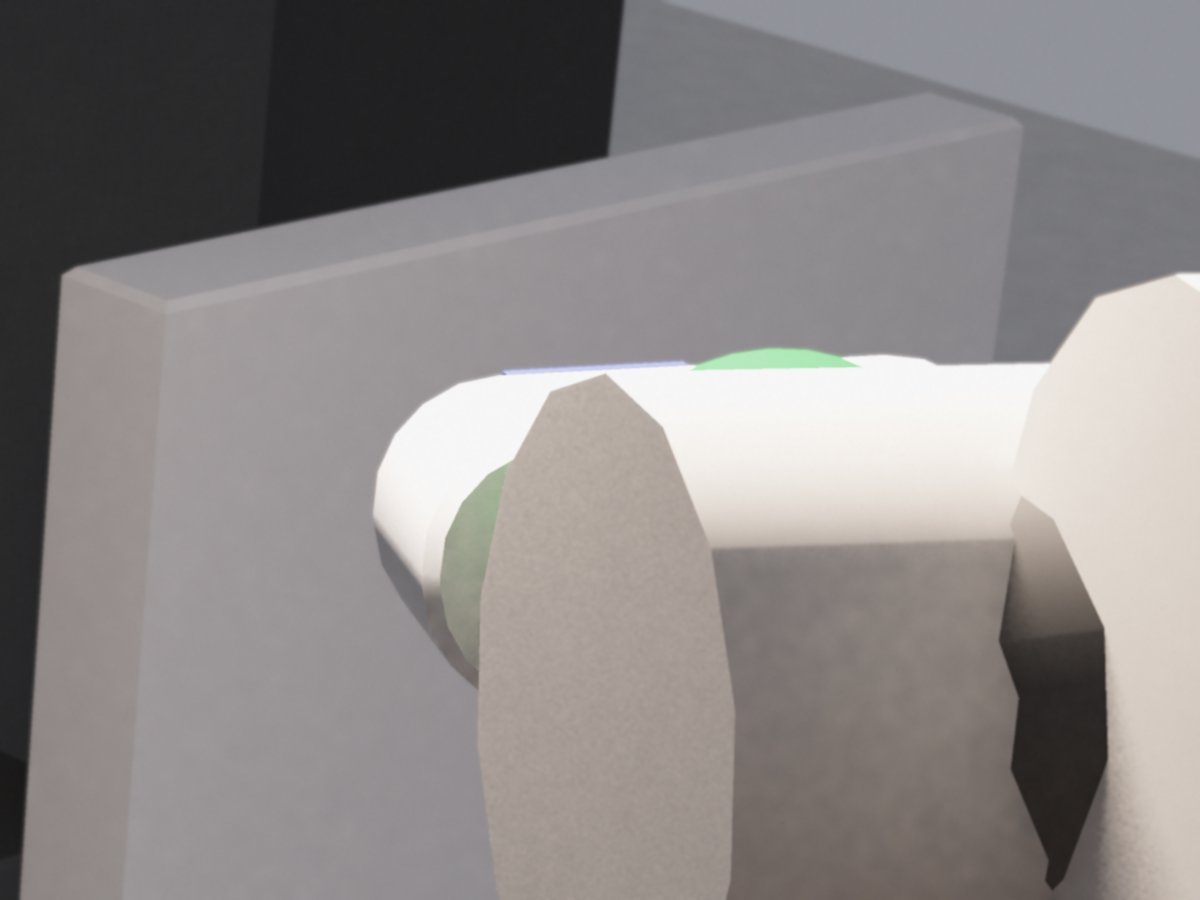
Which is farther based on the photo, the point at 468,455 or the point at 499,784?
the point at 468,455

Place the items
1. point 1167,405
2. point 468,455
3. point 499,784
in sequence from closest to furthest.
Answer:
point 1167,405 → point 499,784 → point 468,455

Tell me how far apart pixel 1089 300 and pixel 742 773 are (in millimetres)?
4535

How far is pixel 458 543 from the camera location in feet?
2.542

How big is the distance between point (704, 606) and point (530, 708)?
0.223ft

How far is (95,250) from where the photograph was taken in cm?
231.0

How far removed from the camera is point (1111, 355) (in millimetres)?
611

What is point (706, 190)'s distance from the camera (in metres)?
2.129

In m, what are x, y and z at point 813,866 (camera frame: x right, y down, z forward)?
(0.028, 0.054, 0.614)

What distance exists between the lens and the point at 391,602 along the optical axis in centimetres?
203.8

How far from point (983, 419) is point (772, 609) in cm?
5.0

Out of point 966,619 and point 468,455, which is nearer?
point 966,619

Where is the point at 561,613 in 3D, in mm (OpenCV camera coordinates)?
(-5, 23, 665)

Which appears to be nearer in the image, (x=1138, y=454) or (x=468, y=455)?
(x=1138, y=454)

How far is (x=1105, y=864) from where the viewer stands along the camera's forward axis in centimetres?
61.5

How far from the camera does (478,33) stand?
3365 millimetres

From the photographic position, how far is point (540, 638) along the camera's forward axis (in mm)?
673

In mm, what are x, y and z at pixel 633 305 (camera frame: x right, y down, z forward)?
(15, -64, 2109)

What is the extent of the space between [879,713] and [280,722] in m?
1.402

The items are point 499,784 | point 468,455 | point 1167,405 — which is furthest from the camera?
point 468,455

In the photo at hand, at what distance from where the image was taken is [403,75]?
3.316m

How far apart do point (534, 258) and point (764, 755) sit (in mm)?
1443

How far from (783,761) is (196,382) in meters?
1.308
